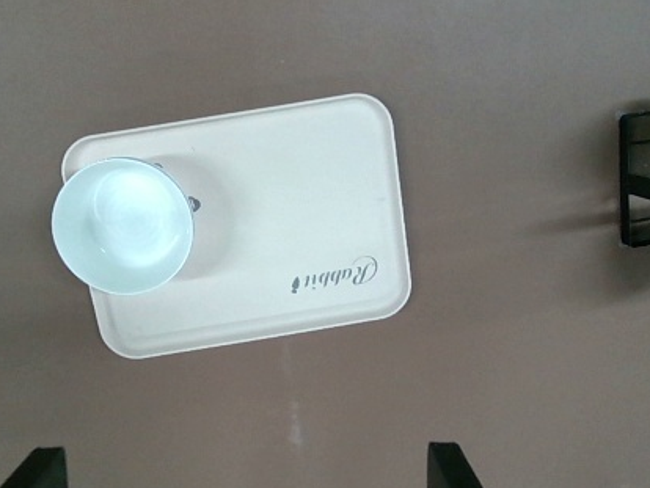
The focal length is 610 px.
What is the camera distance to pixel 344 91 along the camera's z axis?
56.0 cm

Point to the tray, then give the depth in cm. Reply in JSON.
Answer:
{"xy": [300, 203], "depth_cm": 57.8}

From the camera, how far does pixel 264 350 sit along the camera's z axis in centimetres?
61.4

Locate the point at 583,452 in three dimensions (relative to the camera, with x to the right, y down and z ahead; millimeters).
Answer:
(280, 227, 682)

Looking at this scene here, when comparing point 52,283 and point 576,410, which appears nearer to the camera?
point 52,283

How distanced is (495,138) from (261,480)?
16.74 inches

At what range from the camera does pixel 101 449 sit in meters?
0.621

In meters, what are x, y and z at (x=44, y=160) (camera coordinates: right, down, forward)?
(-0.260, -0.077, 0.545)

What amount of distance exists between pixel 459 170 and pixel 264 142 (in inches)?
7.42

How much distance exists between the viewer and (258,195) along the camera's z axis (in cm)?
57.2

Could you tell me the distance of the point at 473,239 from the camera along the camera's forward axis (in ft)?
1.999

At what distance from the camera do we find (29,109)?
53.2 centimetres

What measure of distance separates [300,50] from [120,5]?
0.540 ft

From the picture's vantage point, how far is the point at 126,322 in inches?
23.18

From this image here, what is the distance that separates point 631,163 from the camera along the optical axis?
1.972ft

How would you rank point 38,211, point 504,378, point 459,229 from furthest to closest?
point 504,378, point 459,229, point 38,211

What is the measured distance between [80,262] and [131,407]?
175 millimetres

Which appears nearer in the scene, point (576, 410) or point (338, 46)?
point (338, 46)
